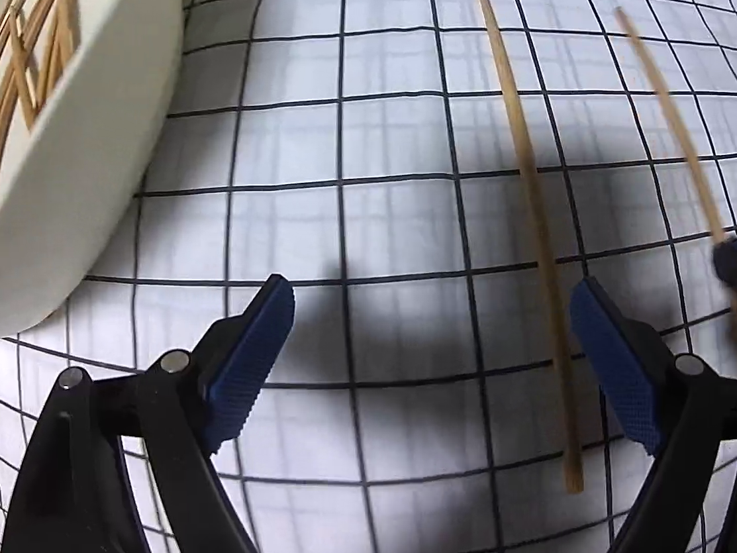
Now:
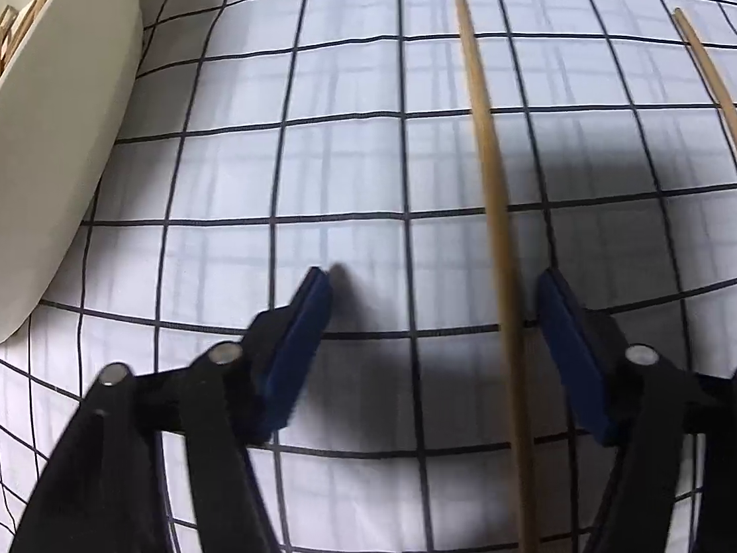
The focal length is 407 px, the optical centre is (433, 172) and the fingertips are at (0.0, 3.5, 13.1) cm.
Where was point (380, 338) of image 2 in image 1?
[442, 277]
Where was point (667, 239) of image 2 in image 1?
[658, 197]
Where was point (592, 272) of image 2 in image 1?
[604, 222]
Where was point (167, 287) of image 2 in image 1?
[237, 247]
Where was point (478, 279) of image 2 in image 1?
[518, 226]
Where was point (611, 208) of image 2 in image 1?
[615, 172]
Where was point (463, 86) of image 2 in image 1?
[493, 71]
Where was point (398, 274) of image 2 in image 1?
[453, 224]
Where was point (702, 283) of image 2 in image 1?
[686, 233]
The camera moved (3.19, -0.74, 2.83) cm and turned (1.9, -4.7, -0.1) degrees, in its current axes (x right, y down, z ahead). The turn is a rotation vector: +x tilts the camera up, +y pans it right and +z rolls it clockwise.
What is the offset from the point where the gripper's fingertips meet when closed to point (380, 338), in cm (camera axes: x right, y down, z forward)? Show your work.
In image 1: (442, 277)
Lens distortion: small
Corrected for the turn = (442, 277) rotated by (-1.9, 4.7, 0.1) degrees = (476, 292)
Disparity in x = 476 - 380 = 96 px
Pixels from centre = 476 - 433 = 43 px
Depth = (focal length × move right - pixels from centre × move ahead) / disparity = (407 × 3.19 - 43 × 2.83) / 96 = (1298.33 - 121.69) / 96 = 1176.64 / 96 = 12.3 cm
Right of the camera ≈ -1.7 cm
Down from the camera ≈ 5.4 cm
From the fingertips = (right, down, depth) - fingertips = (-1.7, 5.4, 12.3) - (0.0, 3.5, 13.1) = (-1.7, 1.9, -0.8) cm
Would the fingertips close on that exact spot? maybe
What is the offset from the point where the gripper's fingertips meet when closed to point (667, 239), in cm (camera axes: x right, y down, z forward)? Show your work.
In image 1: (658, 197)
Lens distortion: too large to triangulate
Estimated depth ≈ 13.1 cm
Right of the camera ≈ 8.6 cm
Down from the camera ≈ 2.5 cm
From the fingertips = (right, down, depth) - fingertips = (8.6, 2.5, 13.1) - (0.0, 3.5, 13.1) = (8.6, -1.0, 0.0) cm
Would the fingertips close on that exact spot? no
